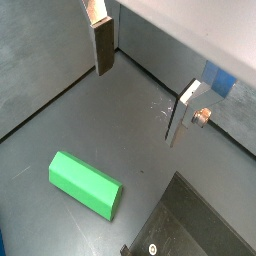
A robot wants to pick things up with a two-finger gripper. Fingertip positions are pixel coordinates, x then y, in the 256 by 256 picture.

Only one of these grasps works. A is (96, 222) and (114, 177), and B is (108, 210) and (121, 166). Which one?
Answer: A

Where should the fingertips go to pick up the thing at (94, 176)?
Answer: [[75, 213], [96, 164]]

